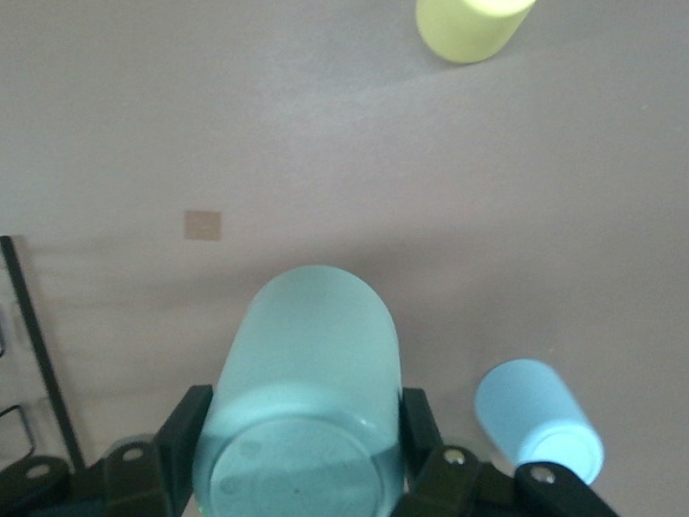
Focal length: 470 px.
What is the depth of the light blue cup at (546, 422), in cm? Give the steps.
Actual size ≈ 6.4 cm
Opposite edges: (501, 453), (576, 403)
Apparent size = sqrt((576 - 501)^2 + (453 - 403)^2) = 90 px
Depth = focal length * actual size / apparent size = 470 * 6.4 / 90 = 33.4 cm
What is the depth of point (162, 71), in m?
0.354
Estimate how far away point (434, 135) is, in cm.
35.8
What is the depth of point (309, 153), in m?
0.362
